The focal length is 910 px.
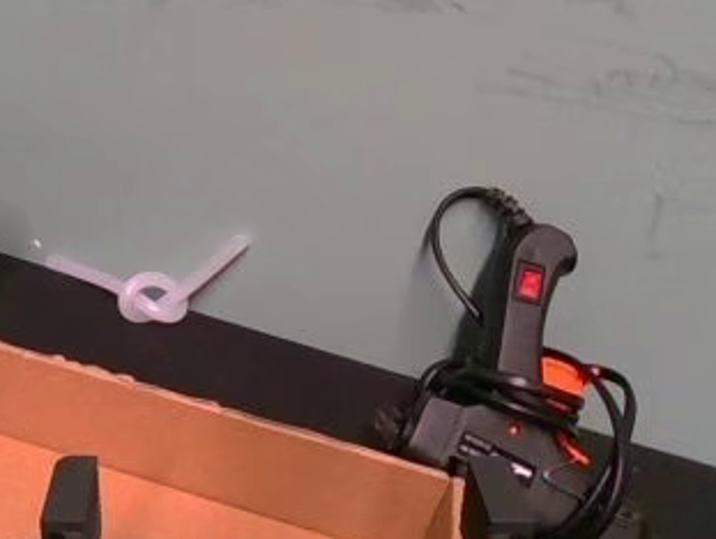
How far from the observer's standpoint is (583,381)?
0.34 m

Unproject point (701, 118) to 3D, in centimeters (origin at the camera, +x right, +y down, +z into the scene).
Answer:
(12.0, -5.4, 33.2)

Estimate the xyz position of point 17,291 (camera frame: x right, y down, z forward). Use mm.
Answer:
(-155, 10, 400)

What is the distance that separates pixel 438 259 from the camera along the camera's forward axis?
37.4cm

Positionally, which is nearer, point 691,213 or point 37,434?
point 37,434

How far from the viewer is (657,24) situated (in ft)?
1.04

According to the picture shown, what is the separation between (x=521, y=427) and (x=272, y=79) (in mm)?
160

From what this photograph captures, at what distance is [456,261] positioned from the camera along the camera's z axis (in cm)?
37.7

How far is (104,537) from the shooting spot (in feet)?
0.97

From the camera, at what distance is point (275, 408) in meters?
0.37

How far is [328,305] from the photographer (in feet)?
1.31

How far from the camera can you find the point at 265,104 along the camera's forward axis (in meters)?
0.36

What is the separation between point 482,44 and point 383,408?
0.468 feet

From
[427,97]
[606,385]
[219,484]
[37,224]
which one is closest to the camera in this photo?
[219,484]

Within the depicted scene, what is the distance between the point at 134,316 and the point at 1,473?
0.346 feet

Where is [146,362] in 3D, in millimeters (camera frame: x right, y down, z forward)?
(-89, 39, 377)

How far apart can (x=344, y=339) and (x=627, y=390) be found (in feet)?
0.41

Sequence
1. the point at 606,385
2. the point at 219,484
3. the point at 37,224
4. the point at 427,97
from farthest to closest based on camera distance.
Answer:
the point at 37,224
the point at 606,385
the point at 427,97
the point at 219,484

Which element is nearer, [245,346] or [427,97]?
[427,97]

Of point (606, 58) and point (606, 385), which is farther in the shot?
point (606, 385)

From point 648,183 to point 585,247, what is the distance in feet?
0.11

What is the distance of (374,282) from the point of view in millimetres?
390

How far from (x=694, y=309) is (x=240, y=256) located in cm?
18.4
